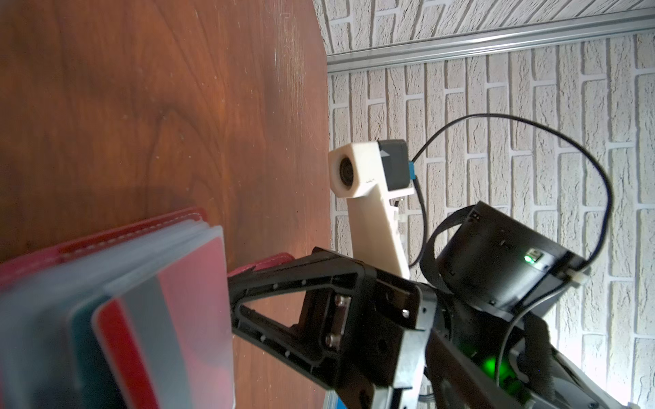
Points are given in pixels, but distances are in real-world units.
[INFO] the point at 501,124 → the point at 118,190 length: 709 mm.
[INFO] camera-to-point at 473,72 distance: 556 mm.
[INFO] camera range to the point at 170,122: 102 mm.
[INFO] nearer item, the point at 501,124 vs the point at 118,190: The point at 118,190.
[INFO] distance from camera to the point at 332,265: 132 mm.
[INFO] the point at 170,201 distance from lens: 101 mm.
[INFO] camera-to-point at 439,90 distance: 571 mm.
